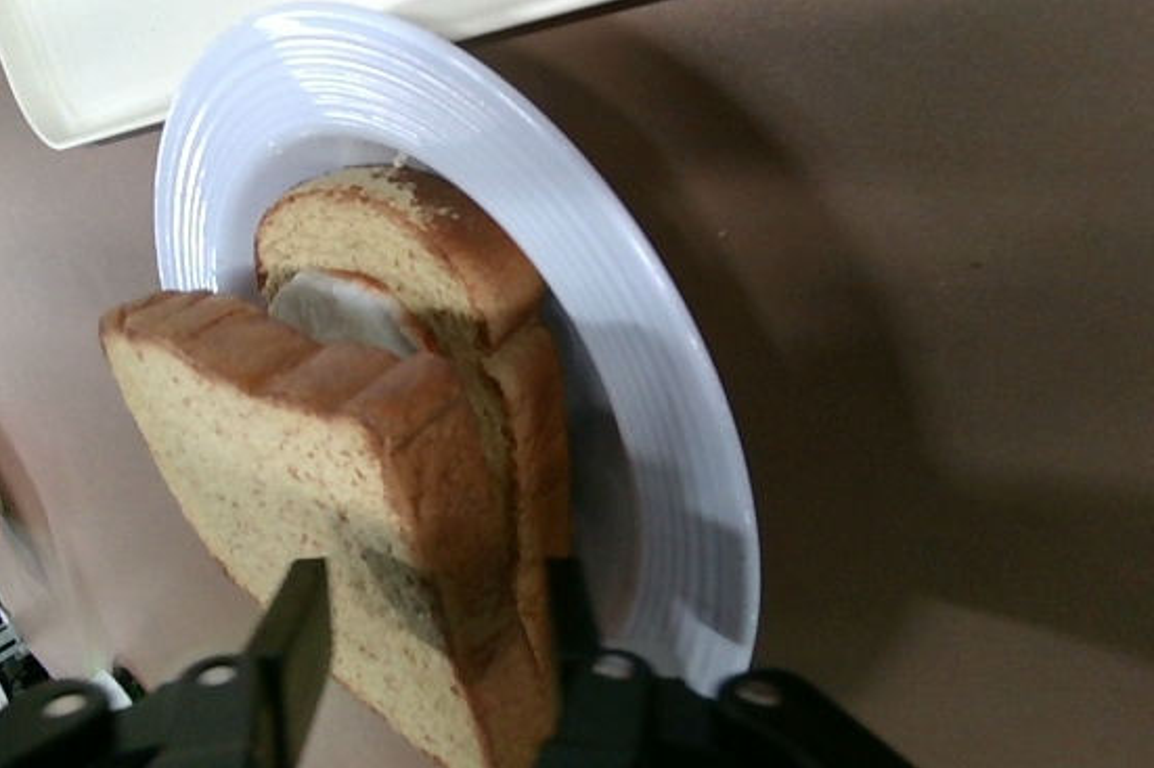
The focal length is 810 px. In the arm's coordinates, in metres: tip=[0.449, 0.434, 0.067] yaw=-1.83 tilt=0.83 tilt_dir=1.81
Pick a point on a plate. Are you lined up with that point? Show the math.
Plate: pixel (652, 423)
Where the gripper would land if it went straight down: (506, 541)
Offset right in the image ≈ 0.024 m
Offset up in the image ≈ 0.036 m
Image right, in the arm's axes = (cos(yaw), sin(yaw)) = (cos(-1.83), sin(-1.83)) = (-0.256, -0.967)
Image up, in the arm's axes = (-sin(yaw), cos(yaw)) = (0.967, -0.256)
Move = offset right · image right + offset up · image up = 0.024 · (-0.256, -0.967) + 0.036 · (0.967, -0.256) = (0.029, -0.032) m
Target = tip + move = (0.449, 0.434) + (0.029, -0.032) = (0.478, 0.402) m
Length of the move = √(0.029² + (-0.032)²) = 0.043 m
Lined up (within 0.02 m)? 0.043 ≥ 0.02, so no
